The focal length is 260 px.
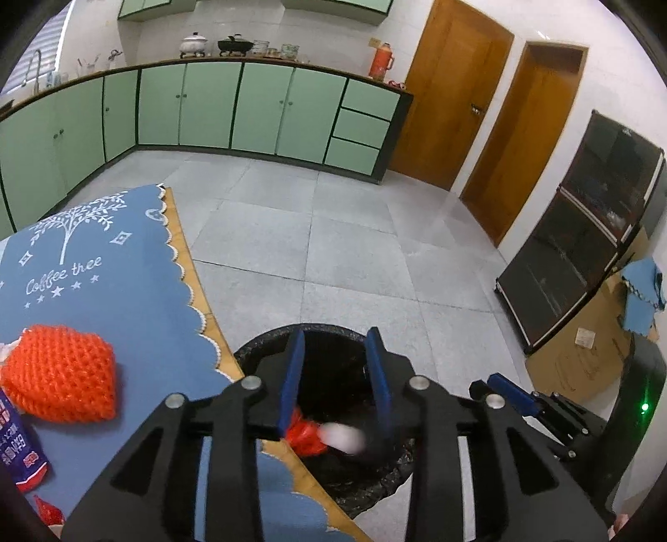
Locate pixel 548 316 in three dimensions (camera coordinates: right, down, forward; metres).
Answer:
(1.004, 0.202, 0.890)

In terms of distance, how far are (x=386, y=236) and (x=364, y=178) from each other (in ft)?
2.391

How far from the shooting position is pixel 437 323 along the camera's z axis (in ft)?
3.330

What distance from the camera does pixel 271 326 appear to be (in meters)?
0.809

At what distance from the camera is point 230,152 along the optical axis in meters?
1.705

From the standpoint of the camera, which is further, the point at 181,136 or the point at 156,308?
the point at 181,136

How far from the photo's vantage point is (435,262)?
1.356 metres

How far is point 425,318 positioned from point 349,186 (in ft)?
3.759

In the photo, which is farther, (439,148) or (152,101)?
(439,148)

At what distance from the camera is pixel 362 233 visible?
1.356 meters

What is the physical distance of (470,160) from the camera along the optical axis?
2.202 metres

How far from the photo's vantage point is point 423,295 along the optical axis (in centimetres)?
112.2

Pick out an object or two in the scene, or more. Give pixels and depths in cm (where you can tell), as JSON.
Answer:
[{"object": "black-lined trash bin", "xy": [265, 351]}, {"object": "orange foam net", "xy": [61, 375]}, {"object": "blurred red-and-white cup", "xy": [344, 438], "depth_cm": 46.1}, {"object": "red plastic bag", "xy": [307, 434], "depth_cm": 45.4}, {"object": "blue tablecloth", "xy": [104, 284]}, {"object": "dark cabinet", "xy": [580, 250]}]

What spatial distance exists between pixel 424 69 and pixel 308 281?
2.179 metres

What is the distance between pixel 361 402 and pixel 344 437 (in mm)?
87

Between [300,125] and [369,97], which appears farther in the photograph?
[300,125]

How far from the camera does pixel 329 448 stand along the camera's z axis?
451 mm

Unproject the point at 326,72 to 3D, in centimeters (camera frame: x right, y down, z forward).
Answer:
(-6.5, -134.2, 132.3)
